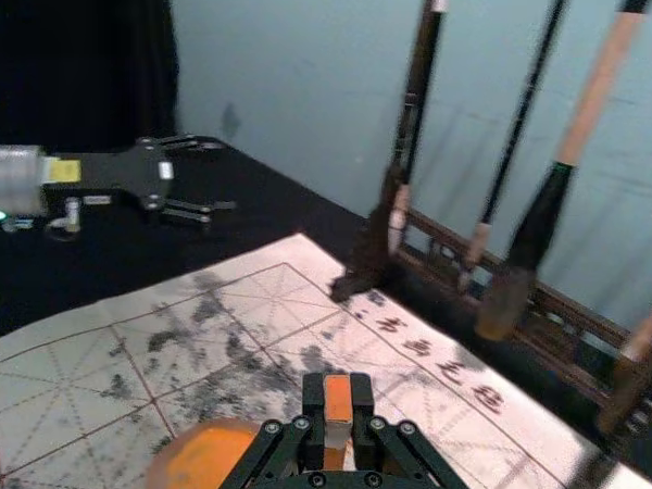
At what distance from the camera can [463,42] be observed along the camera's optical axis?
1.437ft

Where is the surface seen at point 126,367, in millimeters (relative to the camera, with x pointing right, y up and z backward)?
(-162, -101, -342)

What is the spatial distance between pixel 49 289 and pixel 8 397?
0.426 ft

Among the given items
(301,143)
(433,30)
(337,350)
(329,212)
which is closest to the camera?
(433,30)

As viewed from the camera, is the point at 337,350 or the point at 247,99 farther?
the point at 247,99

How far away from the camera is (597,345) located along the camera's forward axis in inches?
16.32

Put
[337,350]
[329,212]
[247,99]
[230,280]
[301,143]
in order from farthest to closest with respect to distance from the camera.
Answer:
1. [247,99]
2. [301,143]
3. [329,212]
4. [230,280]
5. [337,350]

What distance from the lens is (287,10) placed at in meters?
0.610

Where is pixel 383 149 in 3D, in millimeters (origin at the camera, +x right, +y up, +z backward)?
(73, 122, -553)

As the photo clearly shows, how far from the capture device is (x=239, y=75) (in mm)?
740

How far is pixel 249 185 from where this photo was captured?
2.189 feet

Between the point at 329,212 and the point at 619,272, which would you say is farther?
the point at 329,212

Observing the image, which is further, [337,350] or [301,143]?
[301,143]

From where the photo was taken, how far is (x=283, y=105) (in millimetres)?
675

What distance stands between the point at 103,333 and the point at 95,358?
3.0 centimetres

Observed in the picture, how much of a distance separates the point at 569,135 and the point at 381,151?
31.4 centimetres

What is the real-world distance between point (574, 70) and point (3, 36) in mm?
843

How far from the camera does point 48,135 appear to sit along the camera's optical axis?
812mm

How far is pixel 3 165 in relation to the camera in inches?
12.02

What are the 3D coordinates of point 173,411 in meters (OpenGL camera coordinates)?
(-0.114, -0.124, -0.313)

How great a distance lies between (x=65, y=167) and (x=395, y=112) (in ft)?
1.185

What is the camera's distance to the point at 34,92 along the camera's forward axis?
764 millimetres

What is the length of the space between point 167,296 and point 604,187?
418 millimetres
